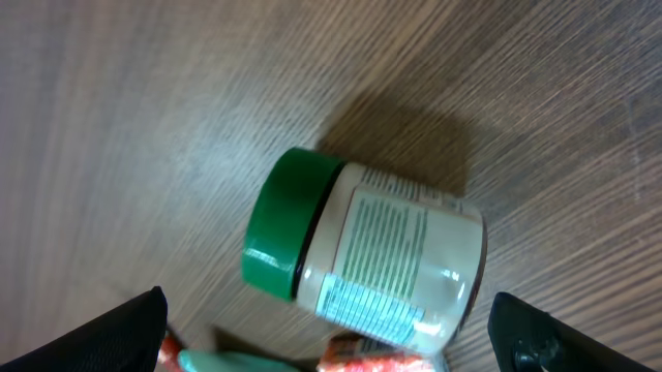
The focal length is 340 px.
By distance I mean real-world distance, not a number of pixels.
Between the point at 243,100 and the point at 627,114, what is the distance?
0.167 meters

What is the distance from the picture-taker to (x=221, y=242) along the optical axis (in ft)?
0.725

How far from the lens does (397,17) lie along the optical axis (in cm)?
13.7

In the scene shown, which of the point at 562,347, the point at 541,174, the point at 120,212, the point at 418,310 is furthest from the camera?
the point at 120,212

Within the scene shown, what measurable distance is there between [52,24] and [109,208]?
0.119m

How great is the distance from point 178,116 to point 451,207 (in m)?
0.152

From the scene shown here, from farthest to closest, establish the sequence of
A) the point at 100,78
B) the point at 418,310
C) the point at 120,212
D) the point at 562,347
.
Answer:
the point at 120,212 > the point at 100,78 > the point at 418,310 > the point at 562,347

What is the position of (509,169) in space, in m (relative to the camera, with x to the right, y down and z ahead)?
(0.082, -0.007, 0.150)

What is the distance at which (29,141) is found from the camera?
0.232 metres

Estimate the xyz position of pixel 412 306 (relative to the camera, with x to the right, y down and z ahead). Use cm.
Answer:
(2.9, 4.2, 11.6)

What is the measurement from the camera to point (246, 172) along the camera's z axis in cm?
19.1

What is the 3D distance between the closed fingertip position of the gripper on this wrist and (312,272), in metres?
0.027

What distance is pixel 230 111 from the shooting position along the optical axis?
17.8cm

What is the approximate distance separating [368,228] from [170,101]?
0.137m

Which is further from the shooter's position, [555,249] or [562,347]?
[555,249]

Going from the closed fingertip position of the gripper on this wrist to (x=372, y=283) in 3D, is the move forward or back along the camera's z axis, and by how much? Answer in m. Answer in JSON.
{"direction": "forward", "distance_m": 0.022}

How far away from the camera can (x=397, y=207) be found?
12.4cm

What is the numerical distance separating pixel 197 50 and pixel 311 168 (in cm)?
9.3

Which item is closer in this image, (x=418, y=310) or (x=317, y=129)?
(x=418, y=310)

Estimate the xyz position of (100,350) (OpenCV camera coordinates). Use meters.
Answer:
(-0.047, 0.034, 0.068)

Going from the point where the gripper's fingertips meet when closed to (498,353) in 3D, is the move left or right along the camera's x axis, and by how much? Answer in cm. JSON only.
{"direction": "right", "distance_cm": 4.6}

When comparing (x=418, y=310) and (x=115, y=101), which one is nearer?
(x=418, y=310)

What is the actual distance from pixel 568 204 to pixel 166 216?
0.231 metres

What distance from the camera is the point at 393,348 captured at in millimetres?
198

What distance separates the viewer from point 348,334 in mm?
224

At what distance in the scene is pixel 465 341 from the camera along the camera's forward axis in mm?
199

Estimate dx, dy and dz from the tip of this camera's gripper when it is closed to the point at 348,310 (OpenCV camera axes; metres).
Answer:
(0.008, 0.011, 0.028)
